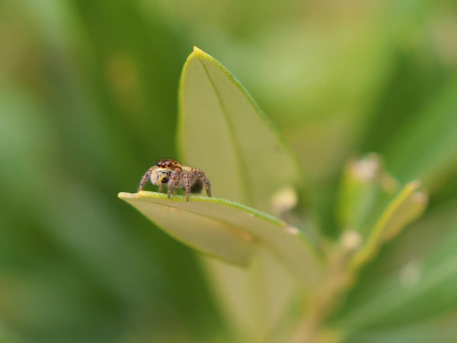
How far do you reckon the narrow lance-shaped leaf near <239, 172> is from the jumping spider near <176, 177>?
6 millimeters

